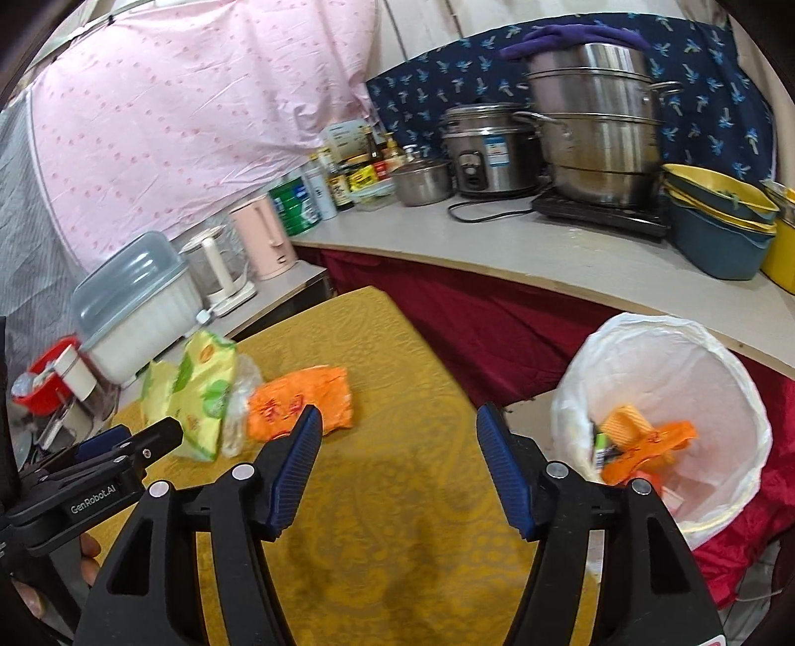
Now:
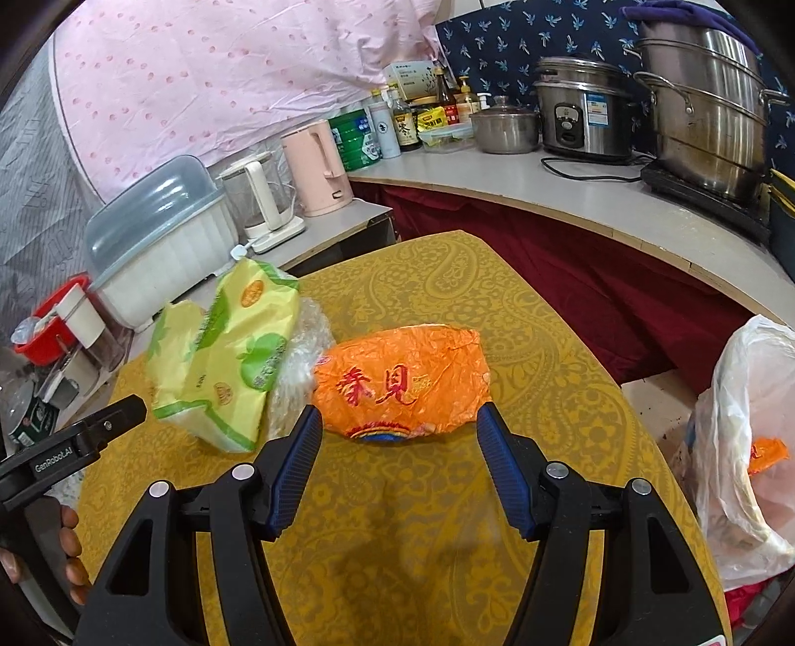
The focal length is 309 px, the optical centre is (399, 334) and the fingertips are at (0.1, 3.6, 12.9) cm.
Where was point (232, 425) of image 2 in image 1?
[200, 443]
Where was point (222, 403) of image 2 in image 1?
[192, 428]
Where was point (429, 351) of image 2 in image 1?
[317, 384]
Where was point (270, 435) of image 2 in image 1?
[223, 447]
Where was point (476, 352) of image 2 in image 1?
[342, 382]
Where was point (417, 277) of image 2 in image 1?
[327, 330]
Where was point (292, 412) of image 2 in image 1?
[236, 431]
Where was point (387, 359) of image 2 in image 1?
[292, 391]
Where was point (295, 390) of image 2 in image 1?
[237, 416]
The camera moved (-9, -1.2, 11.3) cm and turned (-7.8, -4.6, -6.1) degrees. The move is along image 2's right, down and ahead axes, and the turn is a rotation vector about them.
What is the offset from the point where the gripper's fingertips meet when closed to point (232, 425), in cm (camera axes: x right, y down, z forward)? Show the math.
In image 1: (200, 443)
Lens distortion: too large to triangulate
Estimated depth ≈ 22.3 cm
Right of the camera ≈ -14.0 cm
Down from the camera ≈ 7.7 cm
Offset = (right, down, depth) - fingertips = (-14.0, 7.7, 22.3) - (0.1, 3.6, 12.9) = (-14.1, 4.1, 9.4) cm
Between the fingers? no
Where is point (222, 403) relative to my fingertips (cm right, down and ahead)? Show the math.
In image 1: (192, 428)
Lens distortion: too large to triangulate
Estimated depth ≈ 22.4 cm
Right of the camera ≈ -14.9 cm
Down from the camera ≈ 5.8 cm
Offset = (right, down, depth) - fingertips = (-14.9, 5.8, 22.4) - (0.1, 3.6, 12.9) = (-15.0, 2.2, 9.5) cm
Between the fingers? no
